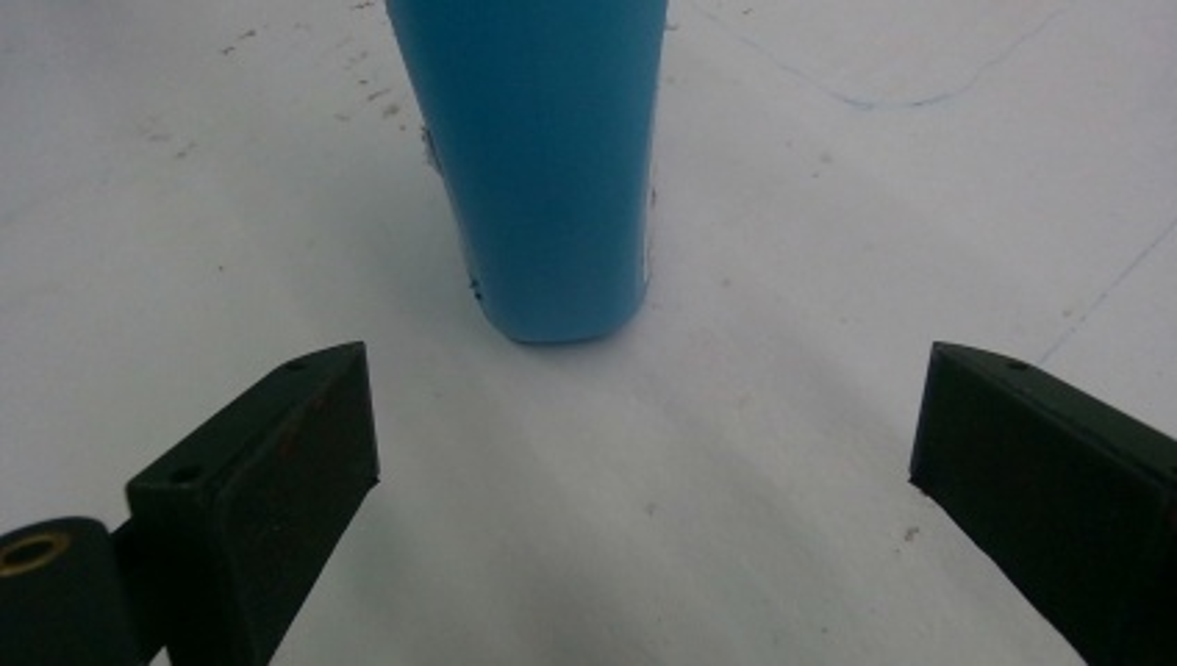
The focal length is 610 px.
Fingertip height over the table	38 mm
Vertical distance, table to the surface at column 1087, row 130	0 mm
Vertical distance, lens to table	139 mm
